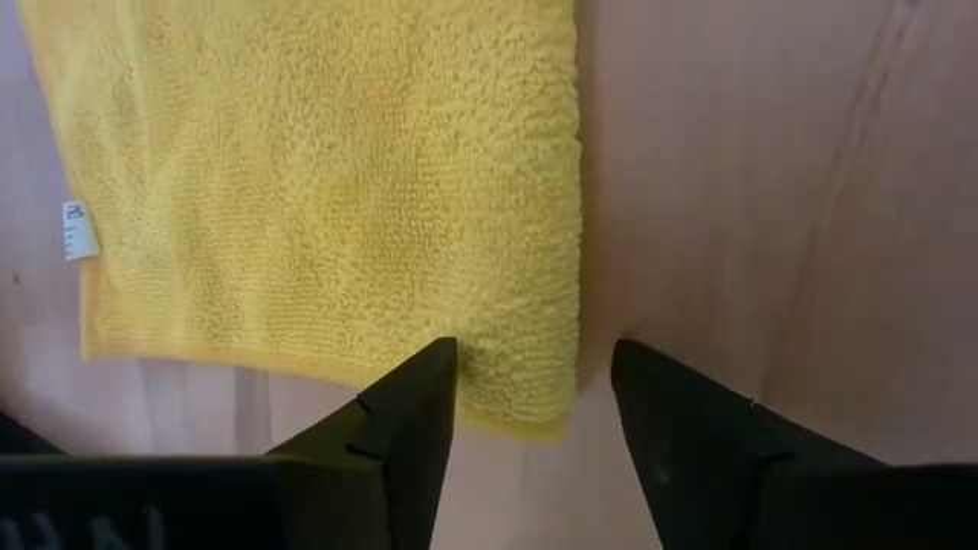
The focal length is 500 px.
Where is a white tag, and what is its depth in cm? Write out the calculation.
Location: (80, 234)
Edge pixels: (71, 201), (83, 257)
Size in pixels = sqrt((83 - 71)**2 + (257 - 201)**2) = 57 px
True size ~ 2.1 cm
Distance = focal length * true size / size in pixels = 500 * 2.1 / 57 = 18.4 cm
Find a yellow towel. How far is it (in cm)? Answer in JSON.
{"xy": [321, 150], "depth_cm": 12.4}
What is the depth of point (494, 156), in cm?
10.2
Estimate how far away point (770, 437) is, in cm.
6.4
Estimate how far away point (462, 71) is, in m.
0.102
